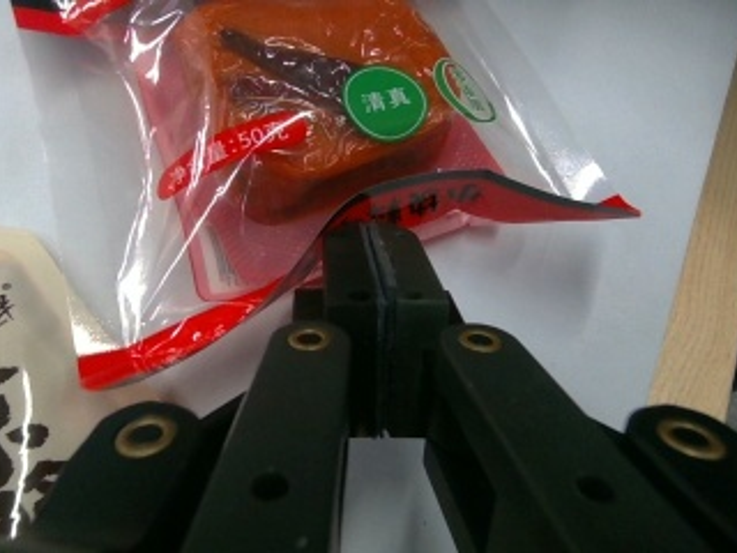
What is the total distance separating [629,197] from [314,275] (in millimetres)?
98

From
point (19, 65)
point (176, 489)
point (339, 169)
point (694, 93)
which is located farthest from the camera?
point (694, 93)

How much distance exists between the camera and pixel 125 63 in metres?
0.114

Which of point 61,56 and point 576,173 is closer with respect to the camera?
point 61,56

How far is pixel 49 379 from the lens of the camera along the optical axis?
0.086 metres

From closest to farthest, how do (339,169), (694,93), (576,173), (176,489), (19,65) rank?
(176,489) → (339,169) → (19,65) → (576,173) → (694,93)

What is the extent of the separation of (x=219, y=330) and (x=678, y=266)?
121 mm

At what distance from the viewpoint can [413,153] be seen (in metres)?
0.094

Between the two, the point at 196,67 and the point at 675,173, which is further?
the point at 675,173

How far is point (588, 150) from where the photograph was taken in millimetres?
148

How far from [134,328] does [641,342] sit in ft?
0.393

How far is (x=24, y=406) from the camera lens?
3.22 inches

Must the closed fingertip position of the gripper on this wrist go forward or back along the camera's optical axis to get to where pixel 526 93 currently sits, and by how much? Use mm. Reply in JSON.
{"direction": "forward", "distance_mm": 40}

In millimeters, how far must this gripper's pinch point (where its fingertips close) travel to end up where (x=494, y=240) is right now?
37

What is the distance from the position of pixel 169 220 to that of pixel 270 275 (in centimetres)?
3.5

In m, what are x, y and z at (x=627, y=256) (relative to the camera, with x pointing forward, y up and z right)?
(0.137, 0.005, 0.068)

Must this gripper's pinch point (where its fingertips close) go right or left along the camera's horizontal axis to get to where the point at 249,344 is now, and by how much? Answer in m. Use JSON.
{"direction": "left", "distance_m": 0.025}

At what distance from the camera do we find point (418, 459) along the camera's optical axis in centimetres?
10.6

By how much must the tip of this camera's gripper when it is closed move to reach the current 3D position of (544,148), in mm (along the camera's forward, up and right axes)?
(34, 38, 48)

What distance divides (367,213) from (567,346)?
0.207 feet

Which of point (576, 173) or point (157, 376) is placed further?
point (576, 173)

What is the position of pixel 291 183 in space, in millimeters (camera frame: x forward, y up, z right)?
(86, 16, -14)

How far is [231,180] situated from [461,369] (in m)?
0.049

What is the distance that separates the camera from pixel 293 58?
3.61 inches

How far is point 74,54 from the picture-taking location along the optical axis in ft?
0.396

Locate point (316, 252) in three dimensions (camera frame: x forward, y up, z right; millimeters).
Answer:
(94, 5, -10)

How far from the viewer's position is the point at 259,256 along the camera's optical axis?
0.090 meters
